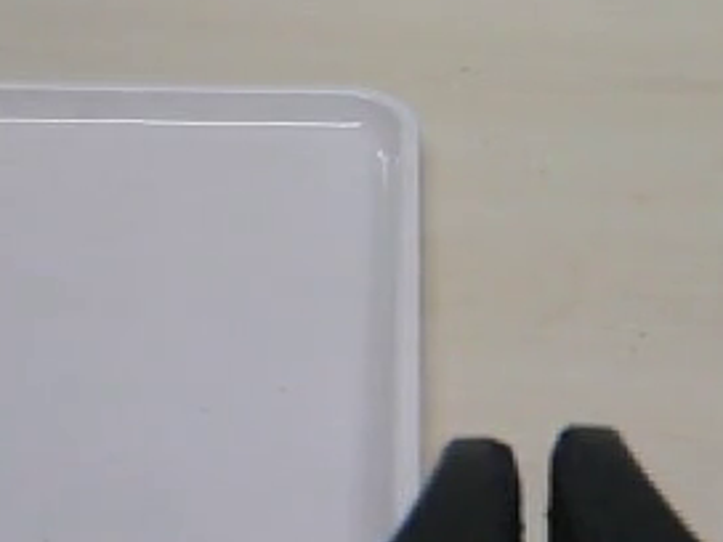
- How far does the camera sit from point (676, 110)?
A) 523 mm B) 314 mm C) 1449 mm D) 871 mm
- A
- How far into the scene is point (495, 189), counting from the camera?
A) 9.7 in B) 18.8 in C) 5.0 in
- B
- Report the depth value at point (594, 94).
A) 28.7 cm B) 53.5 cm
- B
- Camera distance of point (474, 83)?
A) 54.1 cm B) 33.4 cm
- A
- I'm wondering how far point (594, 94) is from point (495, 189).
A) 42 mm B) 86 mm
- B
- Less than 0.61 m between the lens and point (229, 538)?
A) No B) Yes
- B
